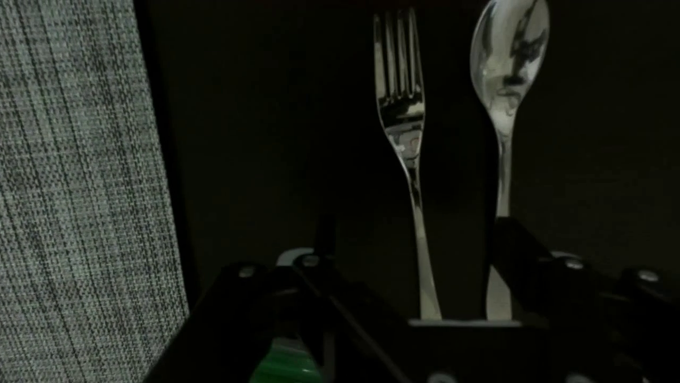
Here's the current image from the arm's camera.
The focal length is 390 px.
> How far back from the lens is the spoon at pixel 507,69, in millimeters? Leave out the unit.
174
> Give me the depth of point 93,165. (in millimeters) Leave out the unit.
186
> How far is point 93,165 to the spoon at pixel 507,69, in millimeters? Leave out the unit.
198
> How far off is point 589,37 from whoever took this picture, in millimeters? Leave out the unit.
177
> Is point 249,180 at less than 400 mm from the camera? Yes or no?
yes
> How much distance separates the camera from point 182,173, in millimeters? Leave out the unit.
196
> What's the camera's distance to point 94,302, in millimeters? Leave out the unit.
205
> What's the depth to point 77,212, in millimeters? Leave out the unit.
191
